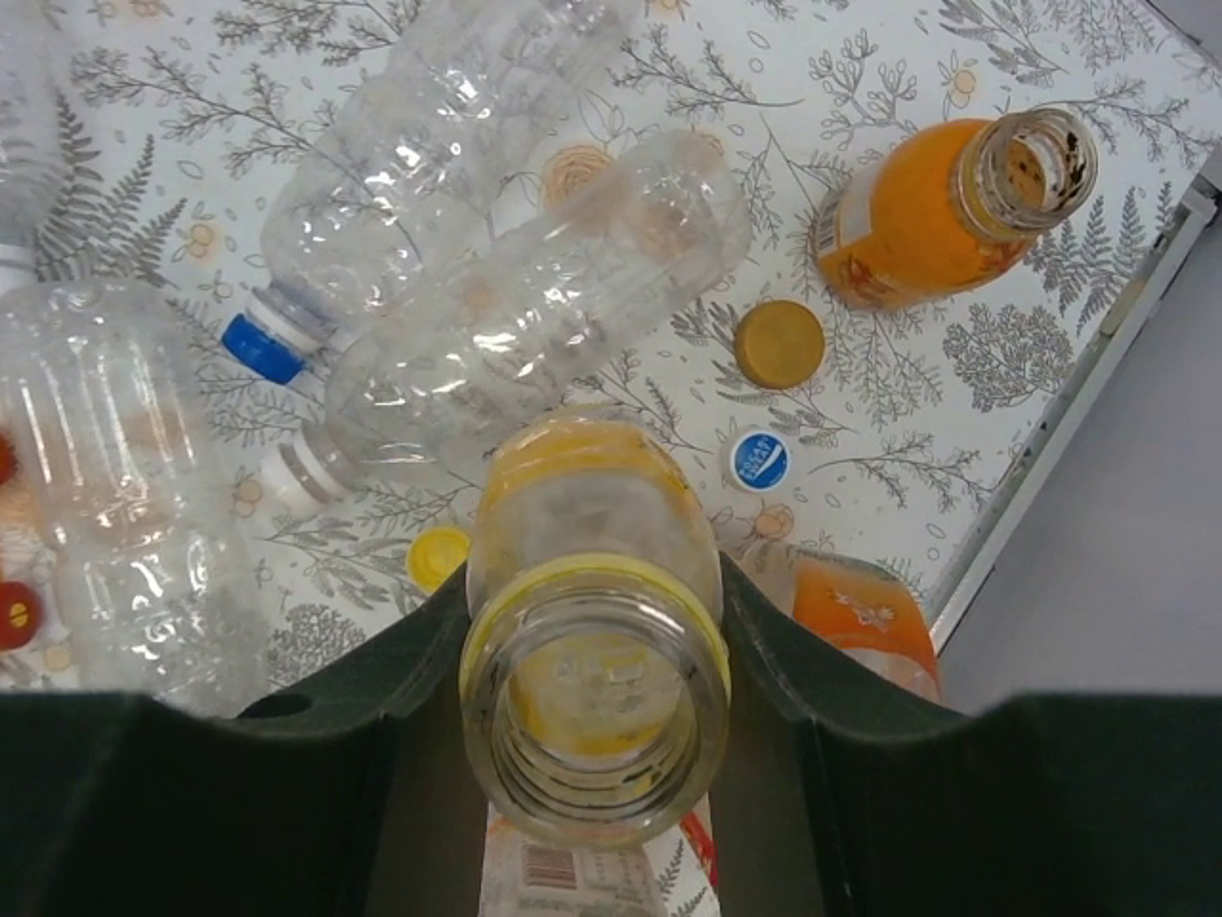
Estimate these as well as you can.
### To reach the blue cap at (243, 339), which way would the orange labelled bottle at (940, 218) need to slide across the image, right or left?
A. right B. left
B

### If the white cap at (281, 478) were picked up and set down at the orange labelled bottle at (940, 218), which way would it have moved across the image: left or right?
A. left B. right
B

### If the gripper fingers can only open to 10 centimetres, is the orange labelled bottle at (940, 218) too wide to fit between them?
A. No B. Yes
A

### In this photo, which way must the white cap at (281, 478) travel vertically to reach the blue cap at (243, 339): up or down?
A. up B. down
A

